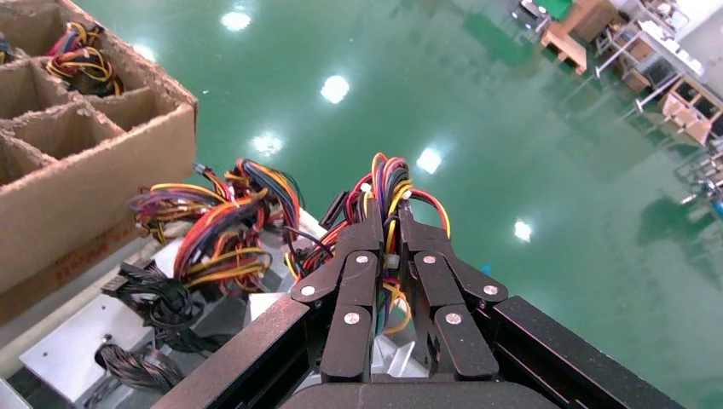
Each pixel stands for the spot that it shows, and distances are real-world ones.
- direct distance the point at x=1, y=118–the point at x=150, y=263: 0.307 metres.
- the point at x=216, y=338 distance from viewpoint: 0.488 metres.
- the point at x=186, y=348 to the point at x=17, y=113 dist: 0.383 metres.
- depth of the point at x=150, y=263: 0.390 metres.
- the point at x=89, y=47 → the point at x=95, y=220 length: 0.228 metres.
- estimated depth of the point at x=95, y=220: 0.473 metres.
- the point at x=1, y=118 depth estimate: 0.472 metres.
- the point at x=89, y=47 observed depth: 0.484 metres.
